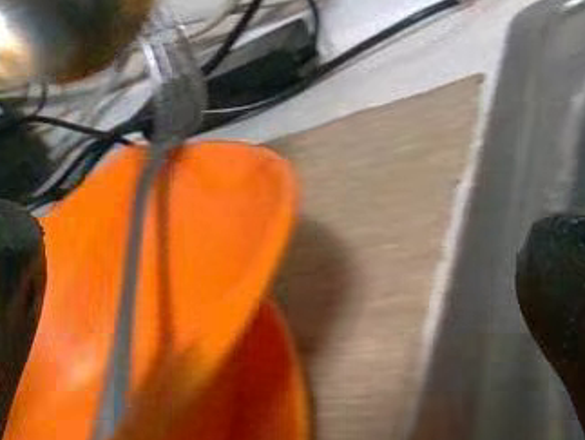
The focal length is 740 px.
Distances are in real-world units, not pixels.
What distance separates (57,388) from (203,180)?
10.0 centimetres

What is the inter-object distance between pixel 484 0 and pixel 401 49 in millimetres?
54

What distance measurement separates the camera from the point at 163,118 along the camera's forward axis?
273mm

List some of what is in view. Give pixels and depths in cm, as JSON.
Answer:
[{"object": "bowl", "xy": [174, 296], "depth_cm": 24.4}]

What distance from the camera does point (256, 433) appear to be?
0.20 meters

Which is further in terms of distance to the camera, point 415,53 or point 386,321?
point 415,53

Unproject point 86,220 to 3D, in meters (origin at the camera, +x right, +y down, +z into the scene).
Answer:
(-0.084, 0.000, 0.289)

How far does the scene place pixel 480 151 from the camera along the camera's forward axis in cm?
29.4

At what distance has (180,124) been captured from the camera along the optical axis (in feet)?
0.90

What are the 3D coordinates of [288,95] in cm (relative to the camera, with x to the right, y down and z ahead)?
(-0.3, -8.1, 46.8)

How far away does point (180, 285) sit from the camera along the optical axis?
0.25 m

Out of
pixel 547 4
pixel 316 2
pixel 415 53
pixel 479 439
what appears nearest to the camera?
pixel 479 439

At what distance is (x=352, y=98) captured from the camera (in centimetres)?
41.7

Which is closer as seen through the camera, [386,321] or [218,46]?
[386,321]

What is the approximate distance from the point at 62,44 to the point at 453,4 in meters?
0.29

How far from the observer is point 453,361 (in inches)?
8.05

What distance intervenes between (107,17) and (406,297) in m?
0.13

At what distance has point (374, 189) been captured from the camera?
30.9cm
